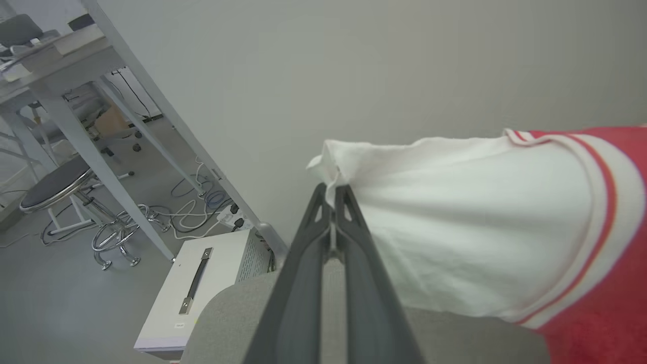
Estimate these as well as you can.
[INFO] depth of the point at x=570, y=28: 32.1 cm.
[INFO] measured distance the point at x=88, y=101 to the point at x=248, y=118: 215.4 cm.
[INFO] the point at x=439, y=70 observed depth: 37.4 cm.
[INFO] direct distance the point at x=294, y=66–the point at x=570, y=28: 39.5 cm.
